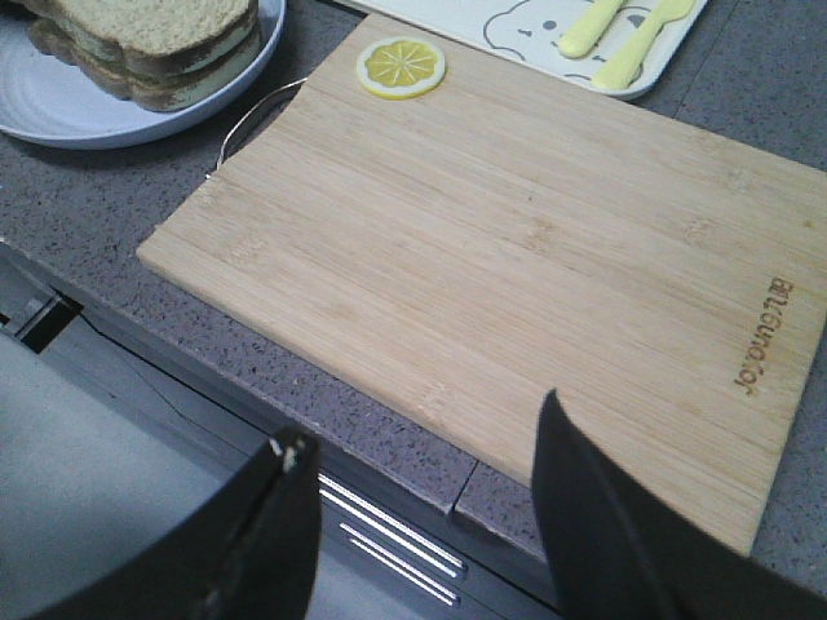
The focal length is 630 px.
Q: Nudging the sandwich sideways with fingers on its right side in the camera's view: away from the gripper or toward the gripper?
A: away from the gripper
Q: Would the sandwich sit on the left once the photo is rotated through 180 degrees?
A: no
